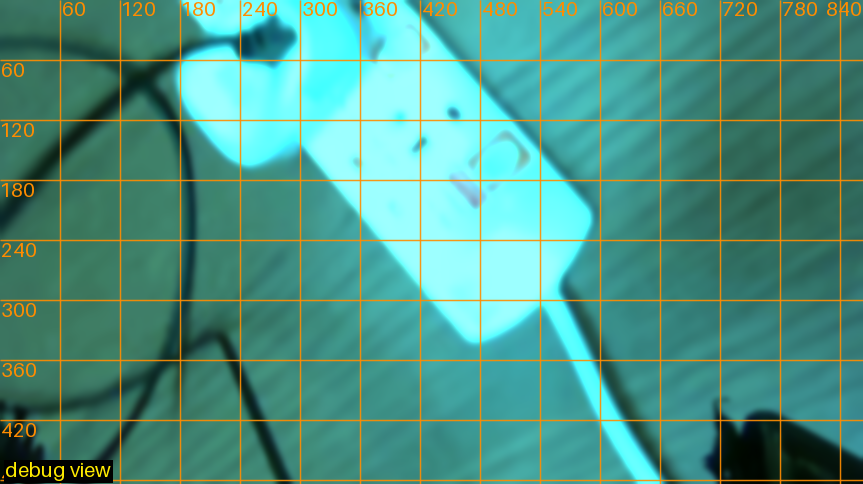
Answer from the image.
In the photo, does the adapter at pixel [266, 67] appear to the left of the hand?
yep
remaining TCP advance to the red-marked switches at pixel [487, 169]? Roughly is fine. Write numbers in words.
seventeen centimetres
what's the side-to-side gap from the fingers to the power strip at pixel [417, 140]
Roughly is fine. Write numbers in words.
one centimetre to the right
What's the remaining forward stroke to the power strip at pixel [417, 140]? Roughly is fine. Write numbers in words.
eighteen centimetres
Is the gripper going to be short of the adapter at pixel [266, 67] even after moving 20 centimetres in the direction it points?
nope
